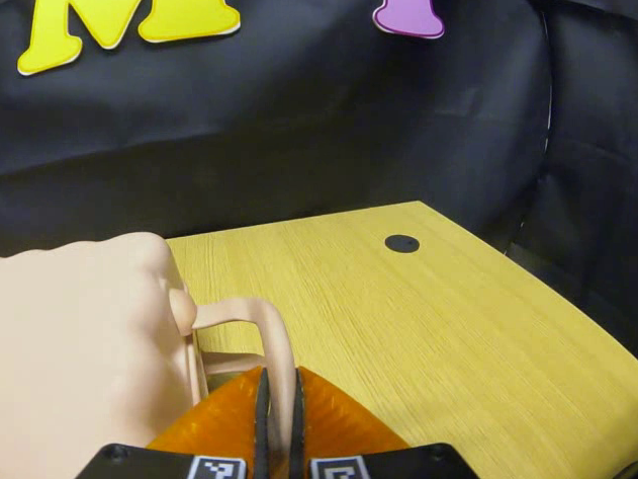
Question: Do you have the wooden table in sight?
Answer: yep

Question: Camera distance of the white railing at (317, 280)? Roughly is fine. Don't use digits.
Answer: no white railing in this image

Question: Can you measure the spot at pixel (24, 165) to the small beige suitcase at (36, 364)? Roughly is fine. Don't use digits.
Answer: three hundred eighty-nine millimetres

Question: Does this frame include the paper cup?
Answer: nope

